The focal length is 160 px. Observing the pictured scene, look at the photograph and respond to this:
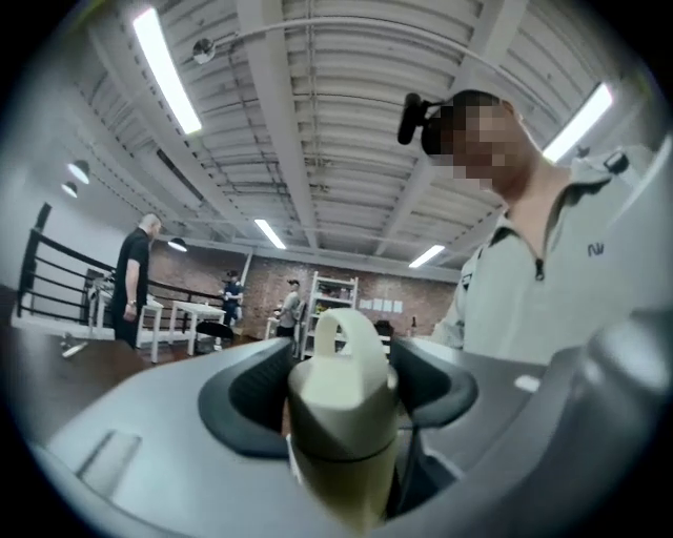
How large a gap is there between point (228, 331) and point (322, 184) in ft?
7.806

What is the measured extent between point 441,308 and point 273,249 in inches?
202.44

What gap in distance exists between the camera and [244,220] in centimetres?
347.4

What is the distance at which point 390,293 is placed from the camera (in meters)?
4.127

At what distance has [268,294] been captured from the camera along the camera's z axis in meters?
4.046

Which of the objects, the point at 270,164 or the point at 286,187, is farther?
the point at 286,187

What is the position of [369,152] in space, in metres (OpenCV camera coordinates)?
(0.374, -1.331, 1.654)

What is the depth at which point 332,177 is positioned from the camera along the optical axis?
211.6 centimetres

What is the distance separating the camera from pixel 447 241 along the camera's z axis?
3187 mm

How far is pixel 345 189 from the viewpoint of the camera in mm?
2339

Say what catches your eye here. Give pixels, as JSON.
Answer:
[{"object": "lid", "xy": [342, 368]}]

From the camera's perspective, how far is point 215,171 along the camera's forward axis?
2097 mm

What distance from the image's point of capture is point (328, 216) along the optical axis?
10.293ft

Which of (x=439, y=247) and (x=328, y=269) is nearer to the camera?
(x=439, y=247)

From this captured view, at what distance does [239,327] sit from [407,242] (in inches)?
182.58

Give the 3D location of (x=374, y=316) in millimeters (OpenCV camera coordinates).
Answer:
(950, 1382, 3949)

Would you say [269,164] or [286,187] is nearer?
[269,164]

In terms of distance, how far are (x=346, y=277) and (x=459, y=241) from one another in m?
2.876
